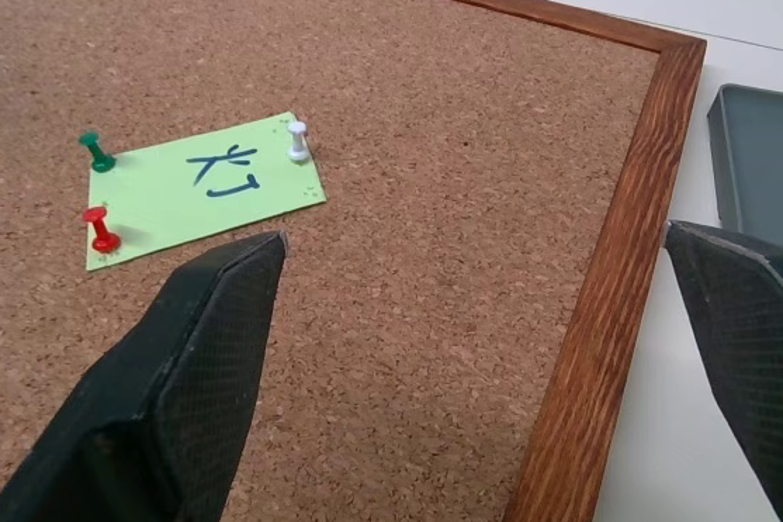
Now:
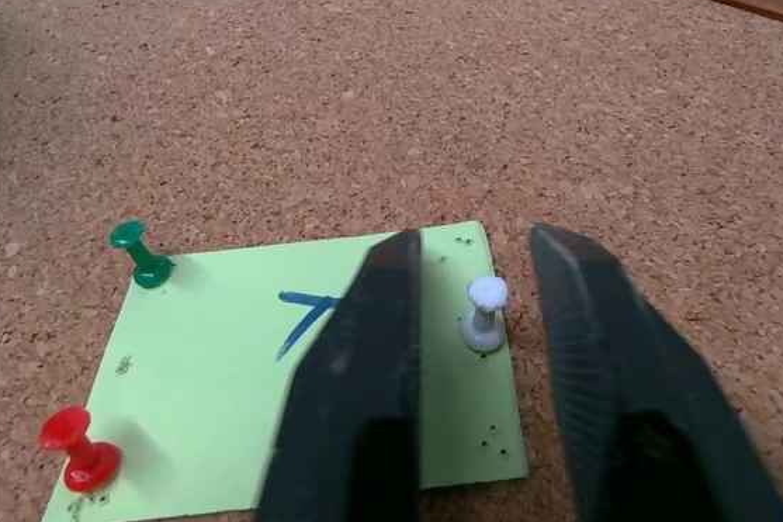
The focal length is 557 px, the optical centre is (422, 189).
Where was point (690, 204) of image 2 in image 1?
[398, 91]
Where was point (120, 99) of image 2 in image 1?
[31, 80]
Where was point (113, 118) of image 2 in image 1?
[32, 92]
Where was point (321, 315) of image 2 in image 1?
[213, 164]
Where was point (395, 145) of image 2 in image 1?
[237, 84]
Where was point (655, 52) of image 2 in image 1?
[382, 21]
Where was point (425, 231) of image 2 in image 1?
[262, 120]
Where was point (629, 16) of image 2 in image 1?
[367, 2]
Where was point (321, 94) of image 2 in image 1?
[182, 63]
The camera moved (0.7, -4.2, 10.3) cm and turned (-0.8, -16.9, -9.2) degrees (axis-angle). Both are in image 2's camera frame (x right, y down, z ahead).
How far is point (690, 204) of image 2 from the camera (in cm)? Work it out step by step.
In image 1: (398, 91)
Lens distortion: small
Without the rotation = (398, 91) rotated by (0.8, 16.9, 9.2) degrees = (582, 90)
Parallax in y = 90 - 204 = -114 px
Pixels from centre = 90 - 189 = -99 px
Depth = (focal length × move down - pixels from centre × move ahead) / parallax = (557 × (-4.2) - (-99) × 10.3) / (-114) = (-2339.4 - (-1019.7)) / (-114) = -1319.7 / (-114) = 11.6 cm
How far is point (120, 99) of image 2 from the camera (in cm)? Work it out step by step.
In image 1: (31, 80)
Lens distortion: small
Without the rotation = (31, 80) rotated by (0.8, 16.9, 9.2) degrees = (257, 46)
Parallax in x = 257 - 120 = 137 px
Pixels from centre = 257 - 422 = -165 px
Depth = (focal length × move right - pixels from centre × move ahead) / parallax = (557 × 0.7 - (-165) × 10.3) / 137 = (389.9 - (-1699.5)) / 137 = 2089.4 / 137 = 15.3 cm
